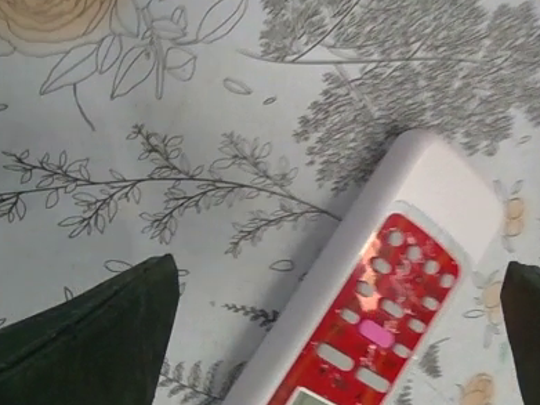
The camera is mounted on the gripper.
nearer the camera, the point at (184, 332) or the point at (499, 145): point at (184, 332)
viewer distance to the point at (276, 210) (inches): 7.6
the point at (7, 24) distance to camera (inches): 6.1
